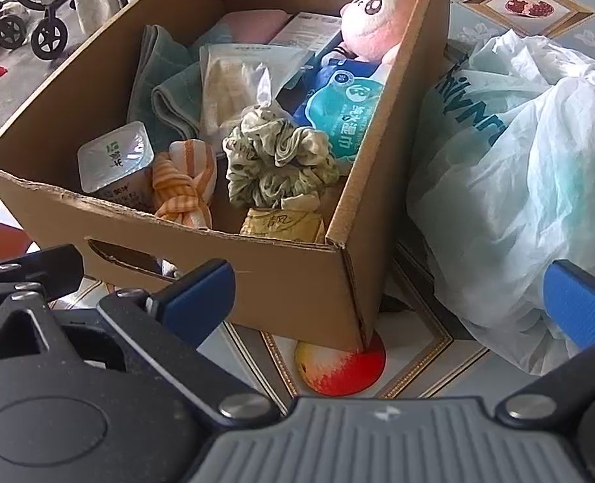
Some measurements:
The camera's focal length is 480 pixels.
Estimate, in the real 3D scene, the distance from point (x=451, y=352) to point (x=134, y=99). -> 13.7 inches
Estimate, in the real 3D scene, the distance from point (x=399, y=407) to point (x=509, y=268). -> 7.8 inches
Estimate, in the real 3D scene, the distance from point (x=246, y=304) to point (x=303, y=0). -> 15.3 inches
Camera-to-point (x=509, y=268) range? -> 9.2 inches
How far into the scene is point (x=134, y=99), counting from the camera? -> 16.9 inches
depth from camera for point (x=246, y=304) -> 11.5 inches
